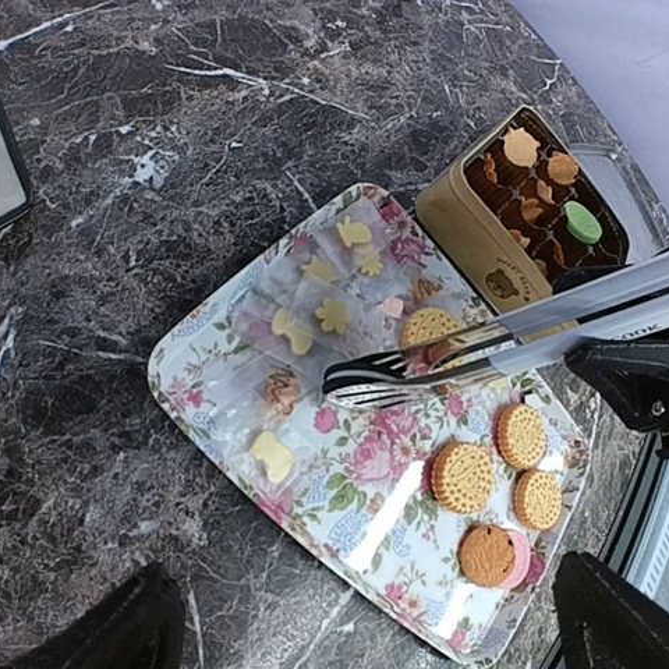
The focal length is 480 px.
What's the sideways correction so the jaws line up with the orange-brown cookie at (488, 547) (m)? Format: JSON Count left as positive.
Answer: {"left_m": -0.082}
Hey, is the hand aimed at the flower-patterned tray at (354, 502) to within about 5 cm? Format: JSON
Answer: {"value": false}
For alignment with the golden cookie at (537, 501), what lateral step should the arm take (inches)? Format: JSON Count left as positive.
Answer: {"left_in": -5.0}
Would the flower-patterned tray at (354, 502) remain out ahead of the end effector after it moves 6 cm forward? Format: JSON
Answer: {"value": true}
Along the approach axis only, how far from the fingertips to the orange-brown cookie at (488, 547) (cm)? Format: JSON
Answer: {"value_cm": 14.7}
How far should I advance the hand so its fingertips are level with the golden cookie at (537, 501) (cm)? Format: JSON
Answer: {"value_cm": 18.5}
